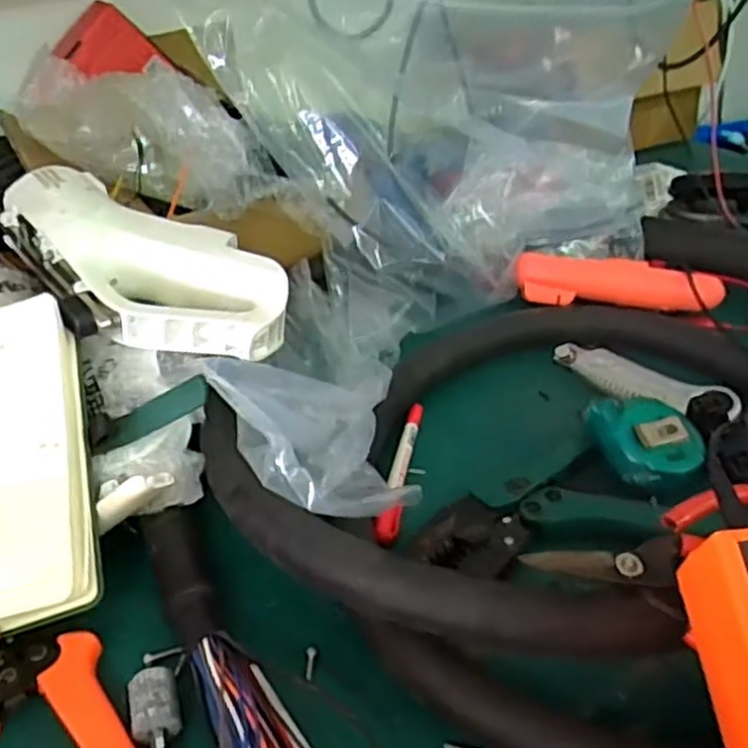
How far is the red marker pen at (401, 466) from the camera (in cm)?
51.9
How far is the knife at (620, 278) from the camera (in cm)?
62.9
